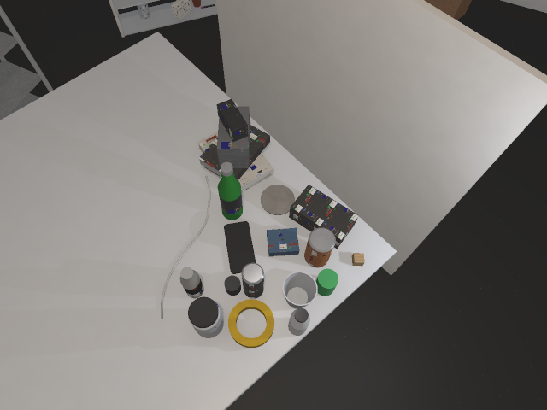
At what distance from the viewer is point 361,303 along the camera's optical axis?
1853 mm

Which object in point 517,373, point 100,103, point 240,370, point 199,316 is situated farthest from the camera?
point 517,373

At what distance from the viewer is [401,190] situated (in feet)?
4.802

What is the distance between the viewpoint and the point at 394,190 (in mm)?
1491

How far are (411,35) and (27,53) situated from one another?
1.567m

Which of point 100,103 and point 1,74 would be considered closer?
point 100,103

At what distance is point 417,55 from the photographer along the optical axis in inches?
41.86

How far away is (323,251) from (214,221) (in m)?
0.337

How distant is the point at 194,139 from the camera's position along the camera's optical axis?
1300mm

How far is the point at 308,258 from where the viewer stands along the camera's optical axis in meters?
1.089

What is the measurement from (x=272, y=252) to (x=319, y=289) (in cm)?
15.5

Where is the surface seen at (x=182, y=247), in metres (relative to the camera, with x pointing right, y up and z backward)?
(-0.251, -0.117, -1.132)

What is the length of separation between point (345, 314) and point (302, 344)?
0.229 m

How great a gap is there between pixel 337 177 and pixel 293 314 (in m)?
0.902

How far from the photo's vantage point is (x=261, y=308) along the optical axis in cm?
103.7

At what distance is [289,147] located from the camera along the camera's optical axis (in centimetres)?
192.2

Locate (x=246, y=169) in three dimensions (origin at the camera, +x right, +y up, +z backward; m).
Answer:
(-0.079, 0.103, -1.209)

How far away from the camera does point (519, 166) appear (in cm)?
220.6

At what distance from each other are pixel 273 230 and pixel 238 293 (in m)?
0.195

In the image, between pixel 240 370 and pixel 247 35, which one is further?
pixel 247 35

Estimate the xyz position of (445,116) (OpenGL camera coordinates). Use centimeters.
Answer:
(44.9, 23.1, -111.5)

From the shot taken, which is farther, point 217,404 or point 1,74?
point 1,74

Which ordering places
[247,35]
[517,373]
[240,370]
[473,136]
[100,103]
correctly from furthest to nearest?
[517,373] → [247,35] → [100,103] → [473,136] → [240,370]
